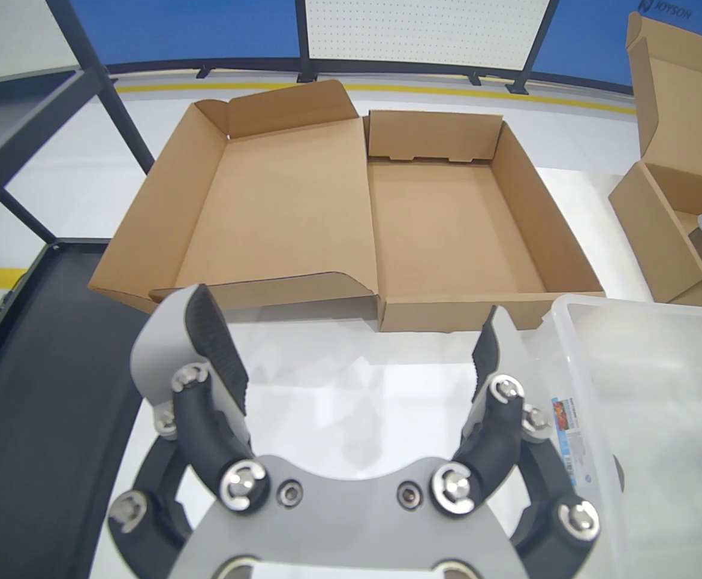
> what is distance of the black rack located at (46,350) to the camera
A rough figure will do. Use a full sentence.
The depth of the black rack located at (46,350) is 287 mm.
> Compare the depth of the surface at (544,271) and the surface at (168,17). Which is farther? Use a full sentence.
Of the two, the surface at (544,271) and the surface at (168,17), the farther is the surface at (168,17).
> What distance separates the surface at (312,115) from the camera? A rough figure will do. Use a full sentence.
From the lens, the surface at (312,115) is about 394 mm away.
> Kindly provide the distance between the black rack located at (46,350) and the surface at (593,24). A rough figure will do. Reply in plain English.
Straight-line distance, the black rack located at (46,350) to the surface at (593,24): 2287 mm.
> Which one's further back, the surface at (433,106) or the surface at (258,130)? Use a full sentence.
Out of the surface at (433,106) and the surface at (258,130), the one further from the camera is the surface at (433,106).
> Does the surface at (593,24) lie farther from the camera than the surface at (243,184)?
Yes
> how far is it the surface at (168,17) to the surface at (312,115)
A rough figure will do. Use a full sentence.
The estimated distance from the surface at (312,115) to the surface at (168,17) is 1720 mm.
